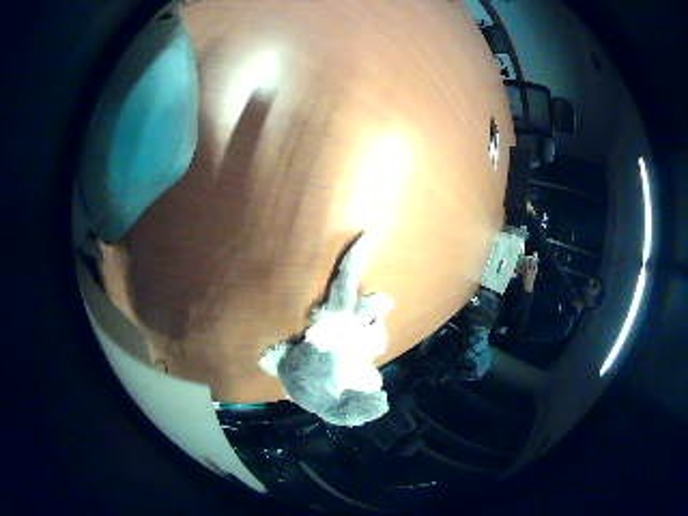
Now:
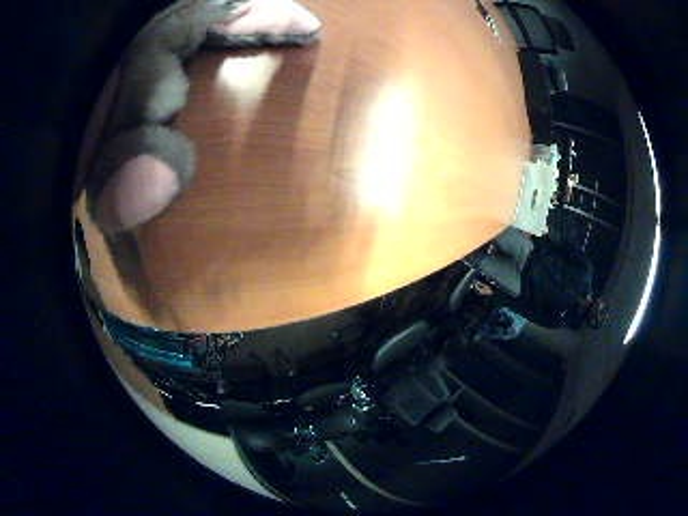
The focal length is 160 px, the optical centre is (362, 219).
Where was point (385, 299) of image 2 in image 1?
hidden
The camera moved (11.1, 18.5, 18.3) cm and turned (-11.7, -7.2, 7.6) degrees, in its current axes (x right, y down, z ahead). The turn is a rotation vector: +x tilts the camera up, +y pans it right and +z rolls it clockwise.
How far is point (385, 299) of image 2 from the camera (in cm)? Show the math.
Match in image 1: hidden, so can't triangulate
Depth by eye ≈ 152.2 cm
